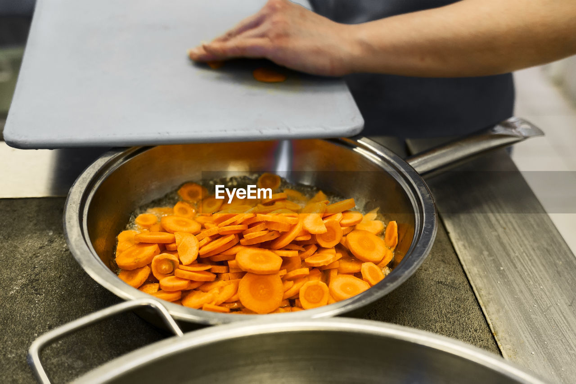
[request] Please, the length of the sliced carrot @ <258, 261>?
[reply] 3.6 cm.
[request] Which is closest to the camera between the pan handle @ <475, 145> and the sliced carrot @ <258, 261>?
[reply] The sliced carrot.
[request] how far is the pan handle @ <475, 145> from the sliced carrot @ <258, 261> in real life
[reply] 23.8 cm.
